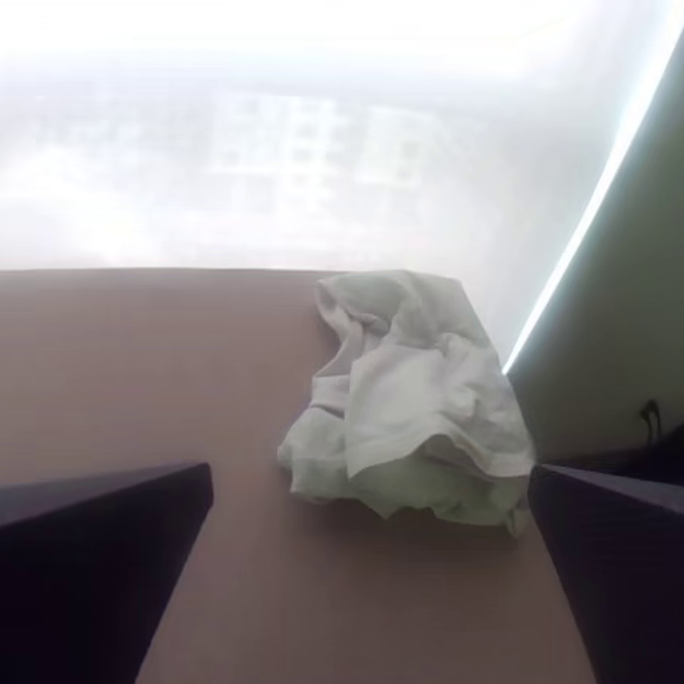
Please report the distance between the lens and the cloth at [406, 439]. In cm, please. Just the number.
33.8

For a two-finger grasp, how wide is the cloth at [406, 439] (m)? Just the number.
0.173

